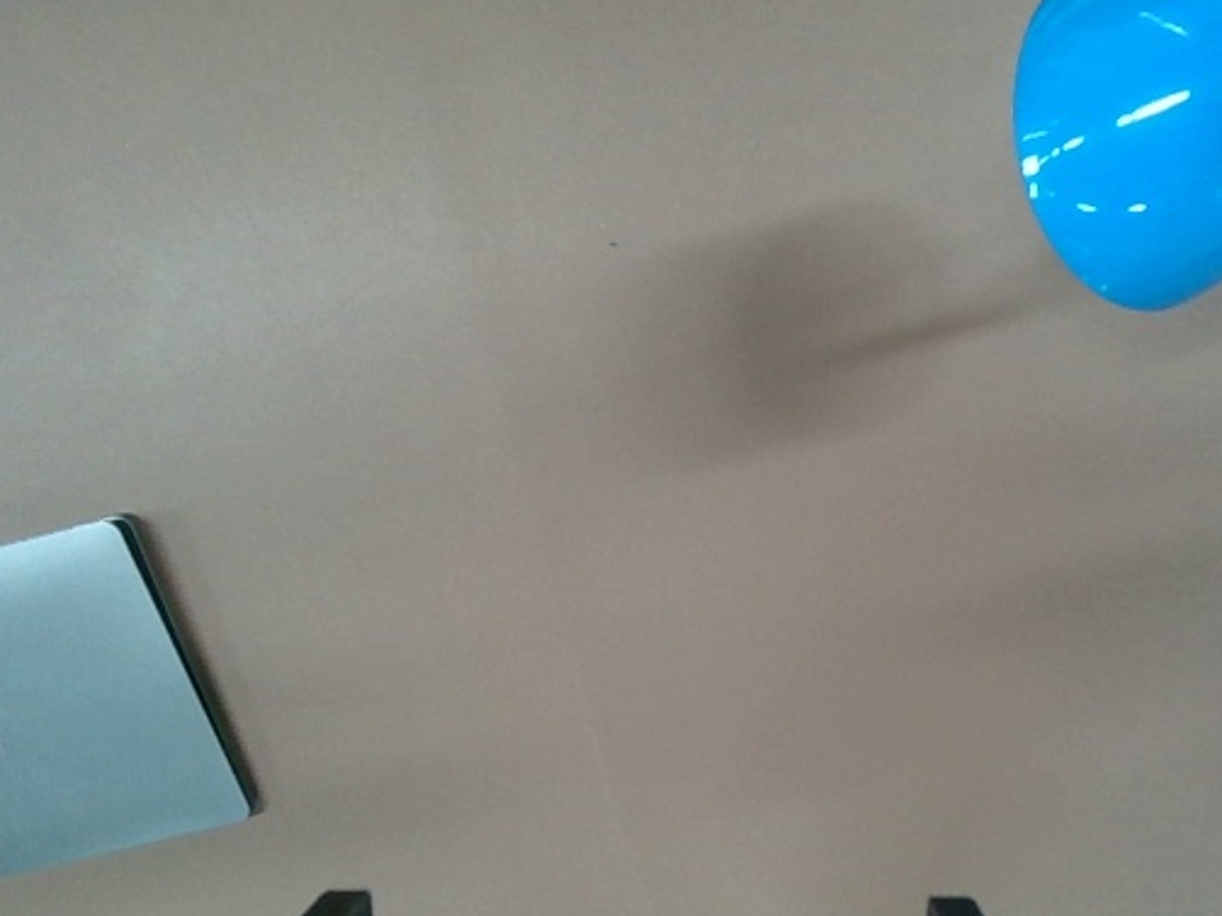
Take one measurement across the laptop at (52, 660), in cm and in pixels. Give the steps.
Real size ≈ 21.4 cm
Edges: (24, 541), (99, 853)
Size in pixels = √((99 - 24)² + (853 - 541)²) = 321 px
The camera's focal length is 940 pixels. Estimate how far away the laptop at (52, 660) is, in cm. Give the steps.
Depth = focal length × real size / size in pixels = 940 × 21.4 / 321 = 62.7 cm
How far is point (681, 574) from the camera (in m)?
0.585
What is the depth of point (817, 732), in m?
0.614
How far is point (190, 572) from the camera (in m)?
0.582
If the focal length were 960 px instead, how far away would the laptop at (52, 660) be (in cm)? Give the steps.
Depth = focal length × real size / size in pixels = 960 × 21.4 / 321 = 64.0 cm
